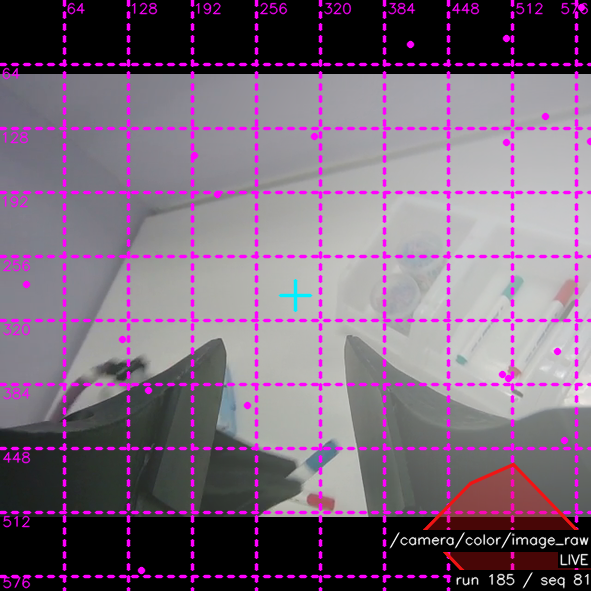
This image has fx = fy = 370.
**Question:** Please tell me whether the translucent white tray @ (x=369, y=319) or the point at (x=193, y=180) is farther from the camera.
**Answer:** the point at (x=193, y=180)

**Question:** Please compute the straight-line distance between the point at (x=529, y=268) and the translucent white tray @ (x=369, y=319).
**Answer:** approx. 18.5 cm

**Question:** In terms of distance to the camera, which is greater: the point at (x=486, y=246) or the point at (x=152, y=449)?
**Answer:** the point at (x=486, y=246)

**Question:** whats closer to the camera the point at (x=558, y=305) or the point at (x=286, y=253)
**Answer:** the point at (x=558, y=305)

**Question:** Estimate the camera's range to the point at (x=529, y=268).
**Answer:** approx. 40.2 cm

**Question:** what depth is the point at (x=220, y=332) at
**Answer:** approx. 61.0 cm

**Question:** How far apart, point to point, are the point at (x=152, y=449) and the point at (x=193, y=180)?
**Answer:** approx. 88.1 cm

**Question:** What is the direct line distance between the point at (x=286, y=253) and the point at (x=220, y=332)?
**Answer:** approx. 17.5 cm

